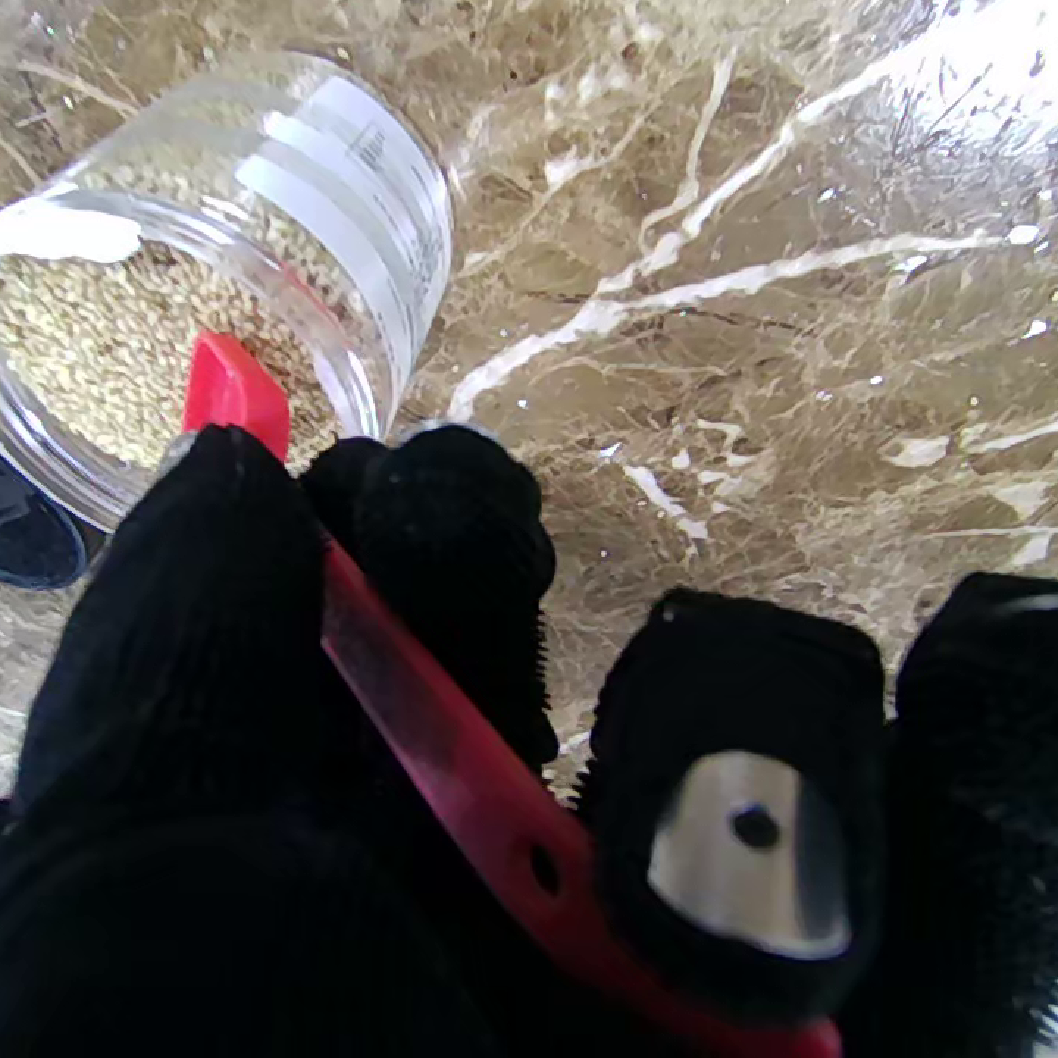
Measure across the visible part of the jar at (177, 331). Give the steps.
Actual size ≈ 12.0 cm
Opposite edges: (3, 455), (429, 154)
Size in the image = √((429 − 3)² + (455 − 154)²) = 522 px
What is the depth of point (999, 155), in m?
0.18
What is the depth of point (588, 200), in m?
0.20
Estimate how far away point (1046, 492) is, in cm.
24.0
